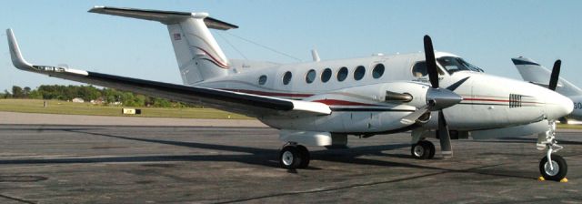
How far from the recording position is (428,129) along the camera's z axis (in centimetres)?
1399

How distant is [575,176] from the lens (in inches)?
477

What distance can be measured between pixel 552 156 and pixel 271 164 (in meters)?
6.93

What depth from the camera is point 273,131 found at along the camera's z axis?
38.5 m

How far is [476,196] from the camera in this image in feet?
29.5

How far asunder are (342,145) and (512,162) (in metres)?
5.37

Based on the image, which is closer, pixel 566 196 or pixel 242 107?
pixel 566 196

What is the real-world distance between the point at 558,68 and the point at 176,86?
8.98 metres

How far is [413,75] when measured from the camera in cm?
1331

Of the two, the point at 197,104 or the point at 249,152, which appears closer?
the point at 197,104

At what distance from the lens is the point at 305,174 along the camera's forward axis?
12.4m

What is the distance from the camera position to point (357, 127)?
12.9 meters

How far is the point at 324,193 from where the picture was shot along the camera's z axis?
366 inches

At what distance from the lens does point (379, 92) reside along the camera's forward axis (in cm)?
1265

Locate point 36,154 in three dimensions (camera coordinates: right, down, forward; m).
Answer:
(-8.03, 1.65, 17.11)

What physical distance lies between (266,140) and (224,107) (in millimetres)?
12540

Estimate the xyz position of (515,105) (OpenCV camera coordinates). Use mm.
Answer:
(4921, 70, 11883)

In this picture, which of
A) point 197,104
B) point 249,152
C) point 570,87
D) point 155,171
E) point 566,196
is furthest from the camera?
point 570,87

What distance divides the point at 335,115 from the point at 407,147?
9.14 m

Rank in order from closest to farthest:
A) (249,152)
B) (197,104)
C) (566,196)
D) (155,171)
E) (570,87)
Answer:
(566,196) → (155,171) → (197,104) → (249,152) → (570,87)

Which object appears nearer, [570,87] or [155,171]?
[155,171]

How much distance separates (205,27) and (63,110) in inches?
2557

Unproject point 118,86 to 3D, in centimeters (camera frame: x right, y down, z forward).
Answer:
(-422, -37, 1324)
